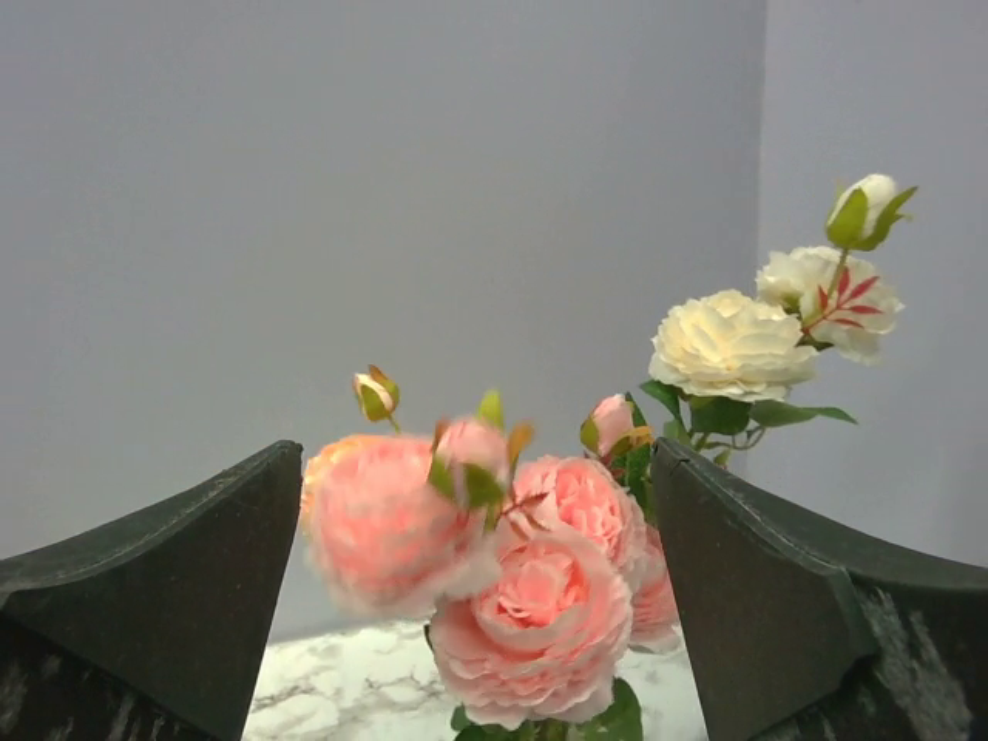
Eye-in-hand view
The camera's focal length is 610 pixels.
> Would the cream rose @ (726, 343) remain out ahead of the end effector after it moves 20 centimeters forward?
nope
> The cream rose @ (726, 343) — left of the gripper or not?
nope
